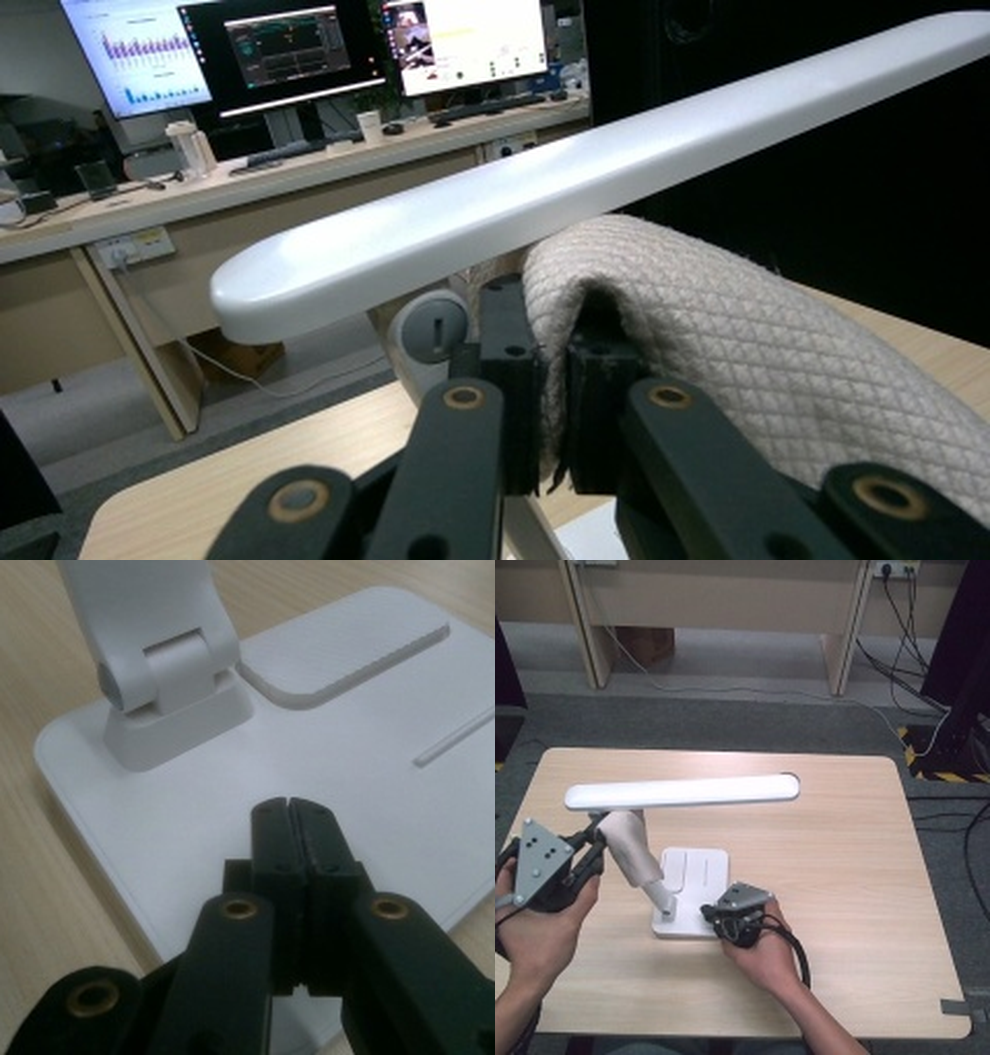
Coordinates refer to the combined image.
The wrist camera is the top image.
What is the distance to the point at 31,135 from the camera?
13.025 feet

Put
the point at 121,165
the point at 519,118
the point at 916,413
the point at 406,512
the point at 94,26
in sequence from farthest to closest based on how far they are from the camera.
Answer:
the point at 121,165, the point at 94,26, the point at 519,118, the point at 916,413, the point at 406,512

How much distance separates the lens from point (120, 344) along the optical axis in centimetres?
149.0

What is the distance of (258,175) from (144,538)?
125.1cm

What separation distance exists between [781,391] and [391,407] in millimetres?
509

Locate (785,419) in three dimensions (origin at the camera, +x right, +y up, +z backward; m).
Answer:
(0.047, -0.022, -0.080)

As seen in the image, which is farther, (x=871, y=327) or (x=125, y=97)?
(x=125, y=97)

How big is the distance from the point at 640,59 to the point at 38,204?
1.856 metres

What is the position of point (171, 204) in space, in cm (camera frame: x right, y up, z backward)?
(-90.5, 21.4, -141.0)

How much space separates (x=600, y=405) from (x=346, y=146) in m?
1.700

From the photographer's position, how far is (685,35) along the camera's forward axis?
1374mm

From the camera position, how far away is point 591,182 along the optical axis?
0.301ft

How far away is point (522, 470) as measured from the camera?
80 millimetres

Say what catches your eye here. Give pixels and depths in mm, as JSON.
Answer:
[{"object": "cloth", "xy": [723, 351], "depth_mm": 83}]

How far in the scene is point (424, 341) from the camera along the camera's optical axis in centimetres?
8.0

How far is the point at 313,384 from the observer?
72.30 inches

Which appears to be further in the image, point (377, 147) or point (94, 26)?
point (94, 26)

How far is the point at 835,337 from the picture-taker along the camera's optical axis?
0.083 m
